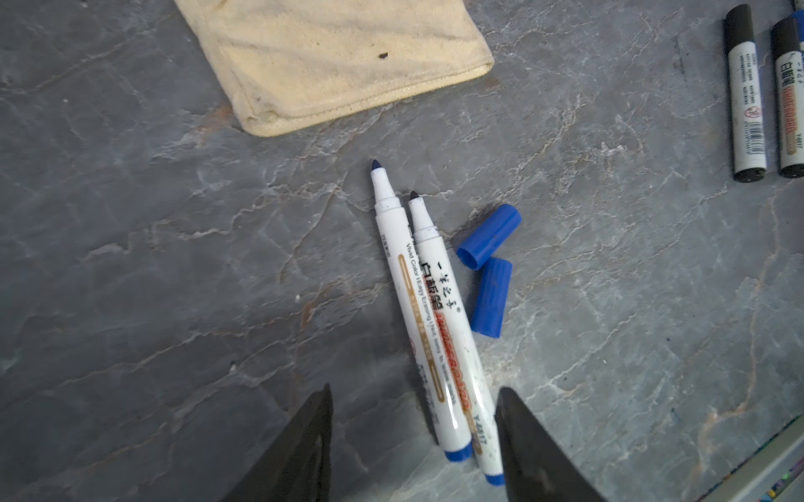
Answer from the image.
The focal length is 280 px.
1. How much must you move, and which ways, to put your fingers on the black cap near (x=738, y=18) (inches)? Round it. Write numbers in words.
Right: ten inches, then up: five inches, then forward: eight inches
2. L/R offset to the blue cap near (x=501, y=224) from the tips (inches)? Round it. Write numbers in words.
Right: two inches
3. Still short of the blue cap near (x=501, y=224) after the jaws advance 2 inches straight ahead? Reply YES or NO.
YES
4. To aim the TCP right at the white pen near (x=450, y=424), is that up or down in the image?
Down
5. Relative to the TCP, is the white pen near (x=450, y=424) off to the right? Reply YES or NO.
YES
